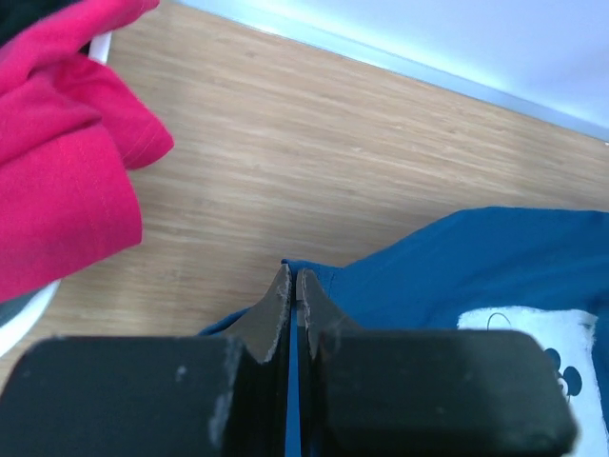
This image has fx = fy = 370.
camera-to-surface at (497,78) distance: 46 cm
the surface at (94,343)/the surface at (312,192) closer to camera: The surface at (94,343)
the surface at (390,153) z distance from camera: 38 cm
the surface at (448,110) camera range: 42 cm
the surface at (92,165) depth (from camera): 17 cm
